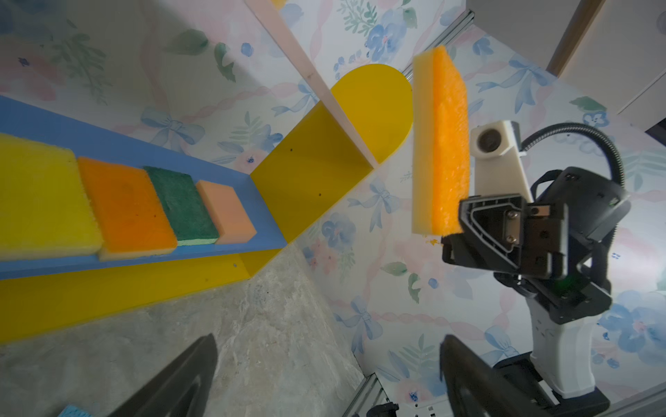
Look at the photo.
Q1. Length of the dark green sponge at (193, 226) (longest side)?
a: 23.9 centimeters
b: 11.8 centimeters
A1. b: 11.8 centimeters

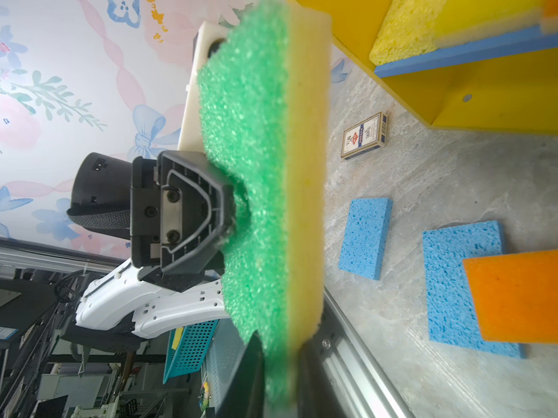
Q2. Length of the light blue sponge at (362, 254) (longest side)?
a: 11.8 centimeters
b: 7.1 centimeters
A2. a: 11.8 centimeters

